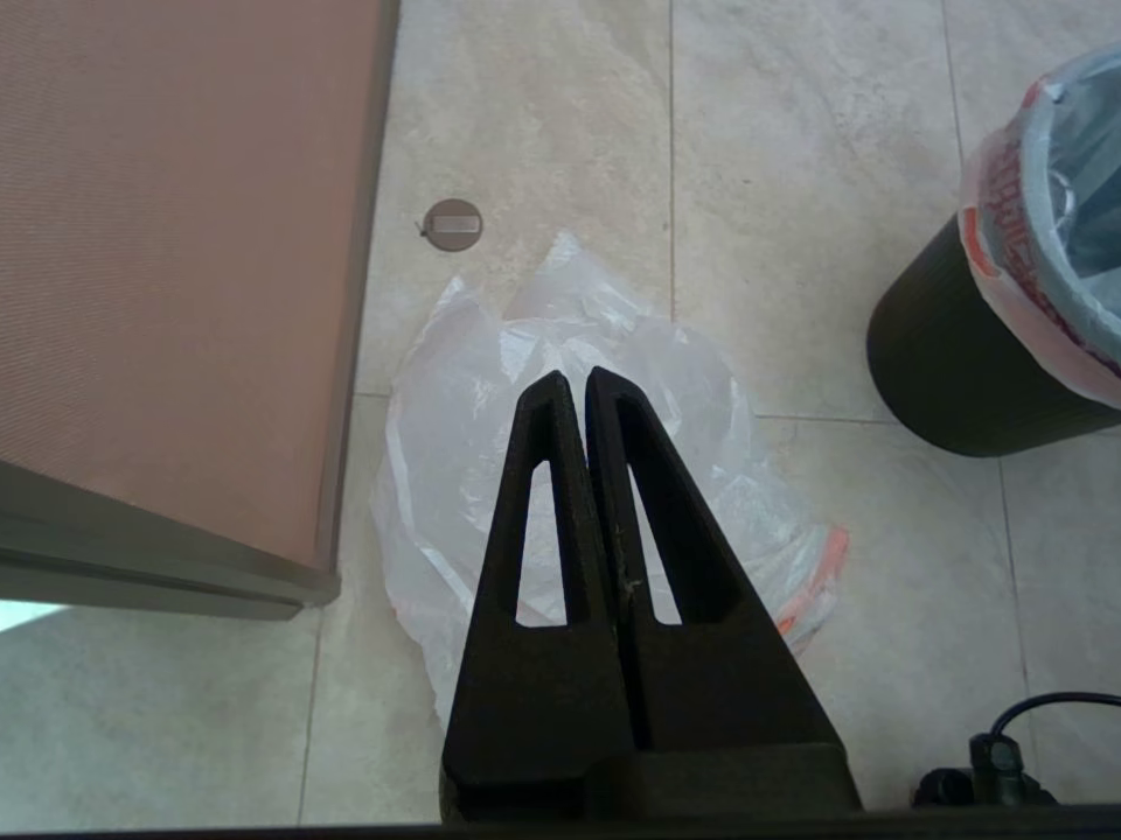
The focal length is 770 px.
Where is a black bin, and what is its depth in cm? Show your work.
Position in the image: (948, 362)
Edge pixels: (893, 283), (1042, 445)
Span in pixels = √((1042 - 893)² + (445 - 283)²) = 220 px
Actual span ≈ 18.8 cm
Distance from the camera = focal length · actual span / span in pixels = 770 · 18.8 / 220 = 65.8 cm
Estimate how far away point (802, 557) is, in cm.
60.2
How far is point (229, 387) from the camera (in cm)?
40.9
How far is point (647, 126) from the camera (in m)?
0.85
